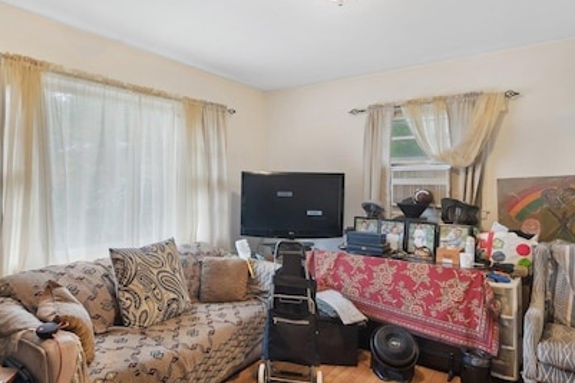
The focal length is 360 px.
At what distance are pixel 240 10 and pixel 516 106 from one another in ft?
8.03

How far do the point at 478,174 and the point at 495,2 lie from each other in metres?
1.41

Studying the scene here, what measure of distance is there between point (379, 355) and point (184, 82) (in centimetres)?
288

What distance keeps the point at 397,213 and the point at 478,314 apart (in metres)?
1.24

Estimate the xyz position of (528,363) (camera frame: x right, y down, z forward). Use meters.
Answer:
(1.41, 1.05, 2.48)

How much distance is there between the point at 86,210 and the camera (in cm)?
254

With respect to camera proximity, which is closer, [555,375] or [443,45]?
[555,375]

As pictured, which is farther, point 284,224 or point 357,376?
point 284,224

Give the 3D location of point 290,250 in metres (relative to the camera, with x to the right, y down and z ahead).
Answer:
(-0.01, 0.48, 2.94)

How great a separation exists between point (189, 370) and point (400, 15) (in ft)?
8.83

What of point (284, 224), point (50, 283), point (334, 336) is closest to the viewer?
point (50, 283)

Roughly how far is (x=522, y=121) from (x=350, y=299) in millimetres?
2039

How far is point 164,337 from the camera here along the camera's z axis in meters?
2.15

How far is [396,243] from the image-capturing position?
3.38 m

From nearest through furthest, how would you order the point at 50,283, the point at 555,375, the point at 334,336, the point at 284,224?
the point at 50,283 < the point at 555,375 < the point at 334,336 < the point at 284,224

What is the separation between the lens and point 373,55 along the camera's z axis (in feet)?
11.3

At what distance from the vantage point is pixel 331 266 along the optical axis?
3.28 metres

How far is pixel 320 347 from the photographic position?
2.94 metres

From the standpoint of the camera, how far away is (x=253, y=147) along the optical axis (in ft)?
14.5

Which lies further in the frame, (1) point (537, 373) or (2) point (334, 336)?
(2) point (334, 336)

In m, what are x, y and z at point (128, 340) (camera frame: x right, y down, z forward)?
(-0.99, 0.92, 2.05)

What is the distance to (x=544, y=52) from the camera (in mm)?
3310

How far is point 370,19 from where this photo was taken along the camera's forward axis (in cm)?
268
